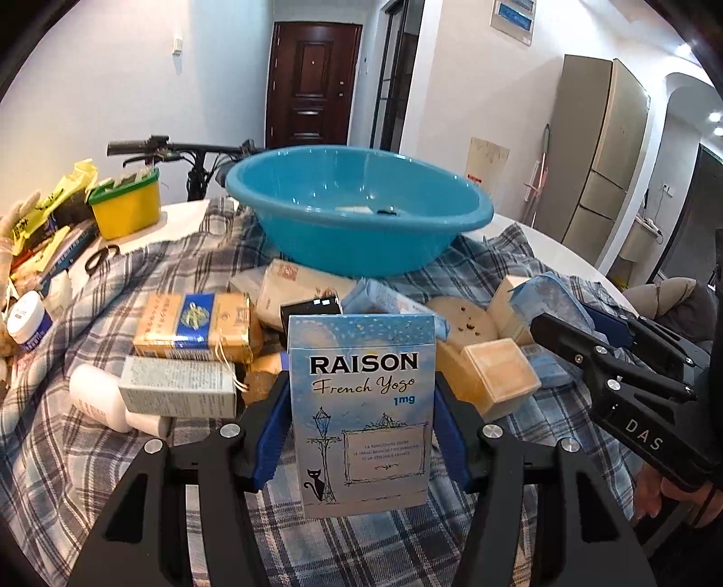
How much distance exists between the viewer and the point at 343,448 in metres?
0.094

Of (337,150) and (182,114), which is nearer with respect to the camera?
(337,150)

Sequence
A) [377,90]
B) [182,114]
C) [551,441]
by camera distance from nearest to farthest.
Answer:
[551,441] < [182,114] < [377,90]

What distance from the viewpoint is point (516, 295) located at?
0.513ft

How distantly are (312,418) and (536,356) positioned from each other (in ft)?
0.713

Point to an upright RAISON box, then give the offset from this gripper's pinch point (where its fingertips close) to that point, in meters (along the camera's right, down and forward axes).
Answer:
(362, 407), offset (0.000, 0.003, -0.034)

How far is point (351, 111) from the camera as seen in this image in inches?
128.47

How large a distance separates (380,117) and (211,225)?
2854mm

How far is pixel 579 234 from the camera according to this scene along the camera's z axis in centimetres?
131.7

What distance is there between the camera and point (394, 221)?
0.212 meters

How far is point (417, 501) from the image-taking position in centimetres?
9.5

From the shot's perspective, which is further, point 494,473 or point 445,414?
point 445,414

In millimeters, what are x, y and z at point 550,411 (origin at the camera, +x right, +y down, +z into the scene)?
(175, 99, 200)

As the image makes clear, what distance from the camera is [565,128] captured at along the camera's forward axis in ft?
3.807

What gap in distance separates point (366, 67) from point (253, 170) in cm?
348.4

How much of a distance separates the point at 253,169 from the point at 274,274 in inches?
8.28

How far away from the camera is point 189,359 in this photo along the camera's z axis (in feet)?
0.512

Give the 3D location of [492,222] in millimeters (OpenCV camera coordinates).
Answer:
(279, -175, 529)
